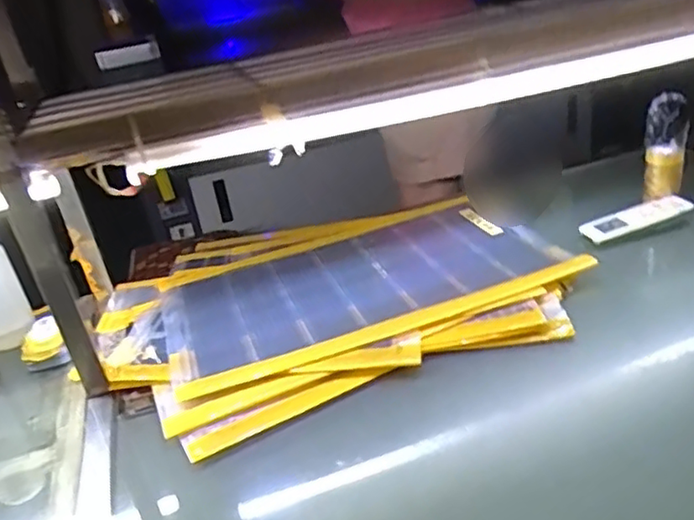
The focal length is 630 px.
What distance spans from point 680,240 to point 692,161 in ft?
0.42

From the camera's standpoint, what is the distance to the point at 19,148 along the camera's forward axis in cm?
61.2

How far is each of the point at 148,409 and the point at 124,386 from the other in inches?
2.05

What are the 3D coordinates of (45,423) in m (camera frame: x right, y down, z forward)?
(-0.347, 0.189, 0.724)

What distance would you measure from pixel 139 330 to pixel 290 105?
37.2cm

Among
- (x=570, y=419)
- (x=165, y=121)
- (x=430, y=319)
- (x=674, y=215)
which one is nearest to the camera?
(x=165, y=121)

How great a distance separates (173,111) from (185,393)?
1.031 feet

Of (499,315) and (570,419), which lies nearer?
(499,315)

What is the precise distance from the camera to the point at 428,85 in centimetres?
72.5

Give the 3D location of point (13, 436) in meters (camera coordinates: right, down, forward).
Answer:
(-0.383, 0.203, 0.720)

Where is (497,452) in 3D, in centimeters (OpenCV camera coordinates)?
(23.9, 30.7, 100.1)

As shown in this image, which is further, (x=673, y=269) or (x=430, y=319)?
(x=673, y=269)

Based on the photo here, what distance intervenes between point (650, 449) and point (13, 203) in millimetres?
919

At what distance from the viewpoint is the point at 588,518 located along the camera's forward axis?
3.089 feet

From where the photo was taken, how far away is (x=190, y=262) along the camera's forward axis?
3.374 feet

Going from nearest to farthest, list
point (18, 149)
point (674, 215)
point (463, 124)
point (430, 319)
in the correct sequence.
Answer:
point (18, 149)
point (430, 319)
point (674, 215)
point (463, 124)

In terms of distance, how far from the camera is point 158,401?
28.22 inches

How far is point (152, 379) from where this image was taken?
0.74 meters

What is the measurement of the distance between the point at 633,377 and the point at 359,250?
0.47 meters

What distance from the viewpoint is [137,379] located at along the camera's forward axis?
747 mm

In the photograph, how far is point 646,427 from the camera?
3.103 feet

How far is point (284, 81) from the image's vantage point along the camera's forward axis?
70.3 cm
